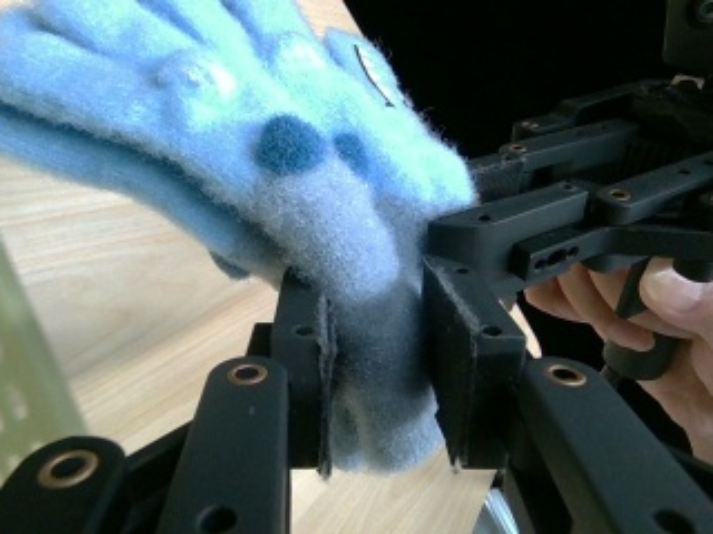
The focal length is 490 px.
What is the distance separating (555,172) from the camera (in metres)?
0.149

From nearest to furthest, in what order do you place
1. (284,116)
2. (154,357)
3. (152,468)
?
(152,468), (284,116), (154,357)

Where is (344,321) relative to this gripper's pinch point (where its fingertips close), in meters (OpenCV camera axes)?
(-0.007, 0.002, -0.026)

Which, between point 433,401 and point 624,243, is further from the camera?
point 624,243

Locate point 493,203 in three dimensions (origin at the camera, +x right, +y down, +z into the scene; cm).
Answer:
(2.9, -1.4, 10.5)

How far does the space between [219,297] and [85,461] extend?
214mm

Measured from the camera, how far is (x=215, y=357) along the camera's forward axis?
24.4 cm

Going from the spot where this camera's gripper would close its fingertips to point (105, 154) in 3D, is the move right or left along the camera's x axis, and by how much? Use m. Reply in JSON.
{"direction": "left", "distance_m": 0.048}

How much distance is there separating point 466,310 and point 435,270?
0.016 metres

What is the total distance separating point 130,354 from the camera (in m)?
0.212

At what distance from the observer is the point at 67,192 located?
221mm

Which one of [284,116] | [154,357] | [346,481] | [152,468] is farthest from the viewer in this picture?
[346,481]

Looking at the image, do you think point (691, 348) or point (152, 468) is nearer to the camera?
point (152, 468)

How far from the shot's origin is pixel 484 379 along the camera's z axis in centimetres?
7.1

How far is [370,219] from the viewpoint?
0.093m

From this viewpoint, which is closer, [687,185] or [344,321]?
[344,321]

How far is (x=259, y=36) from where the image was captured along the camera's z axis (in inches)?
3.74

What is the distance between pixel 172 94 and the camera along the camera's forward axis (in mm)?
78

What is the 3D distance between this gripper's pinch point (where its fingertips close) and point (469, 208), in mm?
30

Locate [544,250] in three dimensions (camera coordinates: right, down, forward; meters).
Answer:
(0.040, -0.004, 0.104)

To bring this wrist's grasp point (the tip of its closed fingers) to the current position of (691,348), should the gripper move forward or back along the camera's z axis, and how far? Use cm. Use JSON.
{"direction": "forward", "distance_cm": 5.6}

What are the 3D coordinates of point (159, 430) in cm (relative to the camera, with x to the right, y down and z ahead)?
(-8.6, 7.2, 20.7)

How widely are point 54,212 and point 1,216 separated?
0.85 inches

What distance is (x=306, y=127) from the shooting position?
0.088m

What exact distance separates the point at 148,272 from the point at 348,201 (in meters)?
0.179

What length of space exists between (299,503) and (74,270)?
0.158 m

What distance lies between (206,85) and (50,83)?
24 millimetres
